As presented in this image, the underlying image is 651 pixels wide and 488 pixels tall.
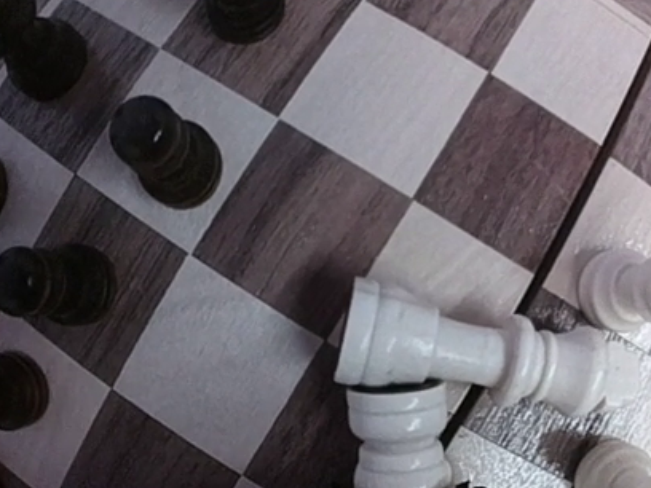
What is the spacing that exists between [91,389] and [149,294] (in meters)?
0.023

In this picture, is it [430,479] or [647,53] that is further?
[647,53]

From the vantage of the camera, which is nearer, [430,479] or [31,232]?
[430,479]

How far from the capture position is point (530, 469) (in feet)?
0.324

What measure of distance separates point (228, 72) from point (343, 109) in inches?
0.95

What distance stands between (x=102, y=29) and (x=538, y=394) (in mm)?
112

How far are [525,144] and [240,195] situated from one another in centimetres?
5.6

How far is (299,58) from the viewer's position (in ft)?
0.351

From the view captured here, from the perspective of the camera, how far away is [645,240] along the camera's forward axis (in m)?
0.102

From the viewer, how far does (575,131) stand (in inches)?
4.09

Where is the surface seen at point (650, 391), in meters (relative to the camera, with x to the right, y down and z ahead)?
(0.066, 0.031, 0.099)

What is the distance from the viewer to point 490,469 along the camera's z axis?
0.099 metres

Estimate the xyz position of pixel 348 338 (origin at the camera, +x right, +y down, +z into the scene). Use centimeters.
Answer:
(0.3, 1.4, 8.4)

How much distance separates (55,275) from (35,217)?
2.9cm

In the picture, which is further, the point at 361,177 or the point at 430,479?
the point at 361,177

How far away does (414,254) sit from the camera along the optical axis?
103 mm

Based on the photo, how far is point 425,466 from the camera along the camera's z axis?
83 mm

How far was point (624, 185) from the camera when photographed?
0.103 meters

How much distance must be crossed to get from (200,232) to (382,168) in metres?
0.036

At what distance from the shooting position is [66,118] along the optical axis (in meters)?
0.108

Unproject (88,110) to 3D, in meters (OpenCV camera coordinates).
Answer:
(-0.049, -0.027, 0.107)
